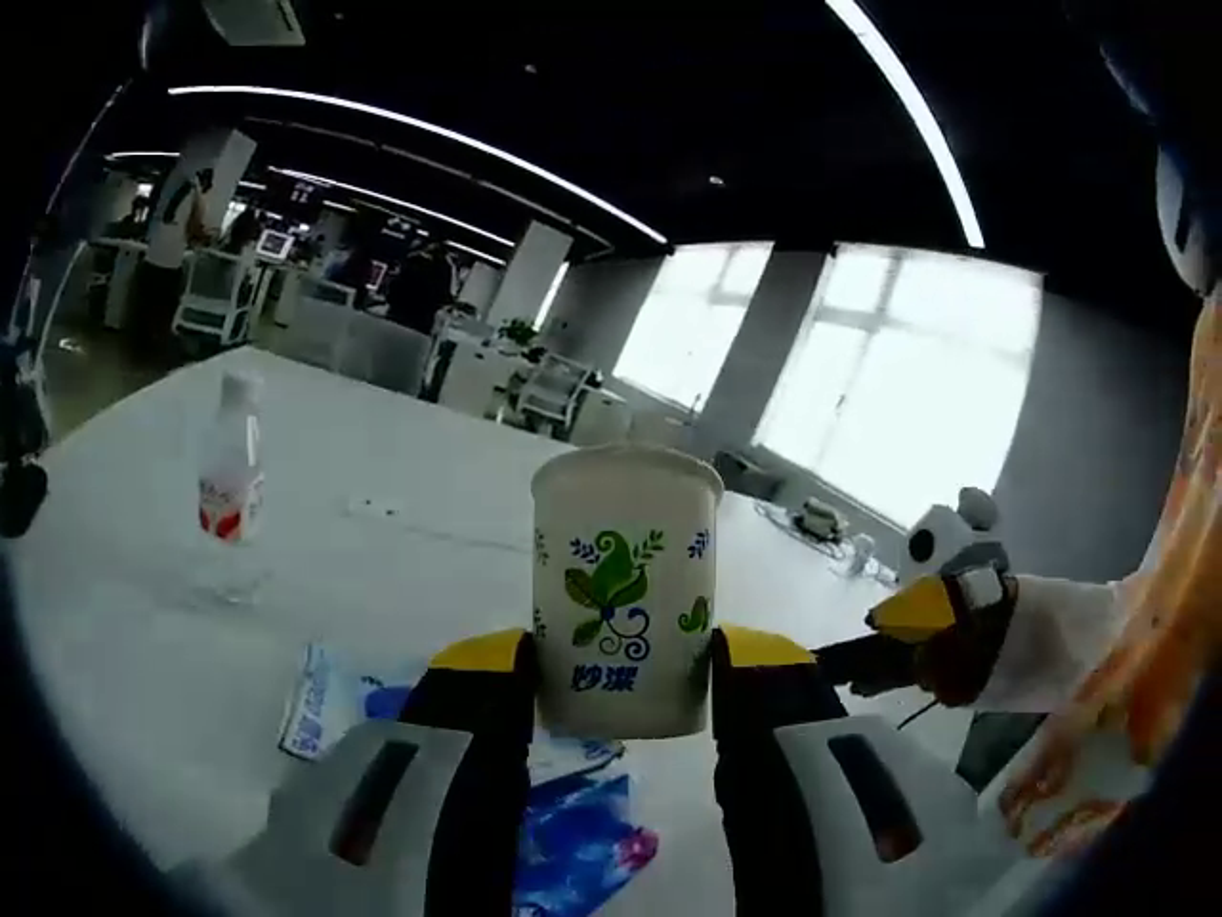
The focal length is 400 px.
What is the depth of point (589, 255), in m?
5.766
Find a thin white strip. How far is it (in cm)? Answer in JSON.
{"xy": [558, 182], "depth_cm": 342.6}
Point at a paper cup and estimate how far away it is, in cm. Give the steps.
Pixel: (625, 514)
Opposite edges: (533, 592), (713, 592)
Size in the image = 713 − 533 = 180 px
Real size ≈ 5.0 cm
Depth = focal length × real size / size in the image = 400 × 5.0 / 180 = 11.1 cm
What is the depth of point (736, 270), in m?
3.502
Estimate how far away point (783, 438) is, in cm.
270.7
